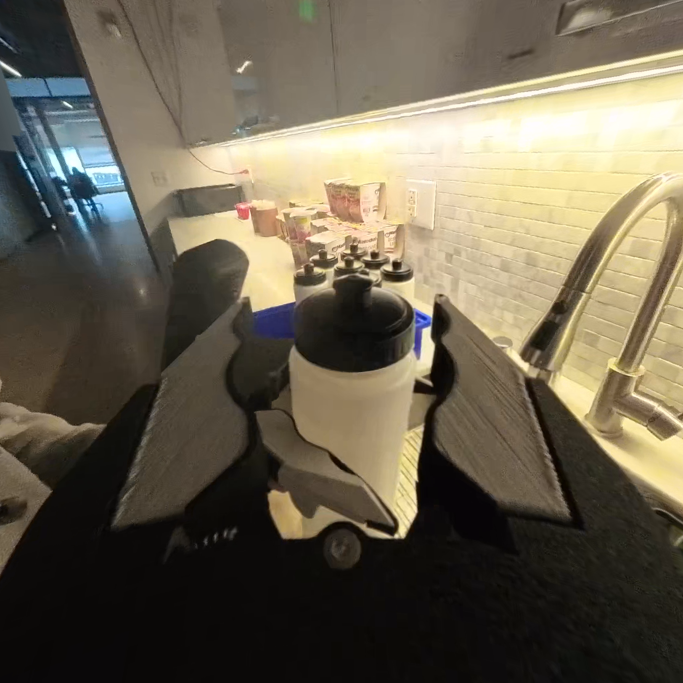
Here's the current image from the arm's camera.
Seen from the camera, the steel tap at (652,304) lies at a depth of 429 mm.
The distance separating the blue bin at (273,321) and the steel tap at (652,304) is roughly 678 mm.
Of the surface at (367,415) and the blue bin at (273,321), nearest the camera position is the surface at (367,415).
Between the surface at (545,457) and the surface at (84,266), the one closer to the camera is the surface at (545,457).
Looking through the camera, the surface at (150,107) is about 2514 mm away.
The depth of the surface at (334,139) is 1181 mm.
